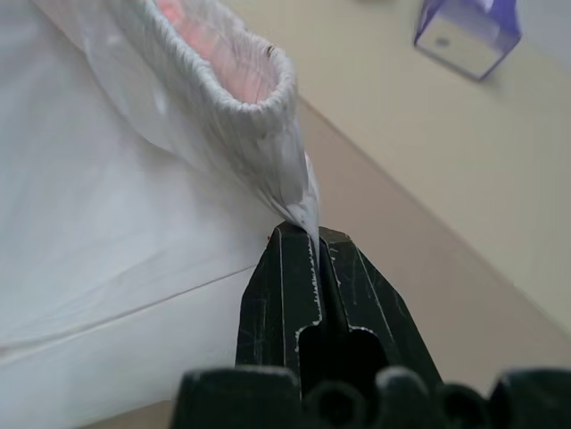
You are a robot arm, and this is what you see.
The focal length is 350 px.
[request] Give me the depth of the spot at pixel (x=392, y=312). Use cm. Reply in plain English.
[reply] The z-distance from the camera to the spot at pixel (x=392, y=312) is 6.2 cm.
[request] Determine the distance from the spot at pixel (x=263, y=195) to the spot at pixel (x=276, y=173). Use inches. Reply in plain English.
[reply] The segment joining the spot at pixel (x=263, y=195) and the spot at pixel (x=276, y=173) has a length of 0.3 in.
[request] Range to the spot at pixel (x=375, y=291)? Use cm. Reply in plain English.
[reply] The spot at pixel (x=375, y=291) has a depth from the camera of 6.5 cm.
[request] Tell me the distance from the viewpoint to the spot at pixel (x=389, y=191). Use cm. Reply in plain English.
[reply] The spot at pixel (x=389, y=191) has a depth from the camera of 27.1 cm.
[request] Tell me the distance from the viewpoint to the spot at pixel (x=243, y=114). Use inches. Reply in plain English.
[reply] The spot at pixel (x=243, y=114) has a depth from the camera of 2.5 in.
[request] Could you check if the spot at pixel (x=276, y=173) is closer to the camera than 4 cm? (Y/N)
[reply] N
